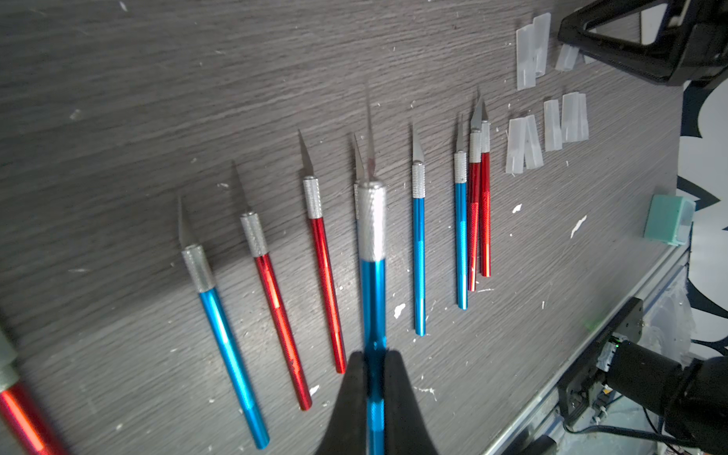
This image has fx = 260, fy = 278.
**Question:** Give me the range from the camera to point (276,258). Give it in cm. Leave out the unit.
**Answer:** 14.0

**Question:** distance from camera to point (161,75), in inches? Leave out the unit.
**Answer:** 4.2

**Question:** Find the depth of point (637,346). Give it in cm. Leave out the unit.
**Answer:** 32.1

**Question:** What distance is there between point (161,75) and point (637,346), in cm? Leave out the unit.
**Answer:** 51.2

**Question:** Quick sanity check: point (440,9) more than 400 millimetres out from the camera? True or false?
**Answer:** False

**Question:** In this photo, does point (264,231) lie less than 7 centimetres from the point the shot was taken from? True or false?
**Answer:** False

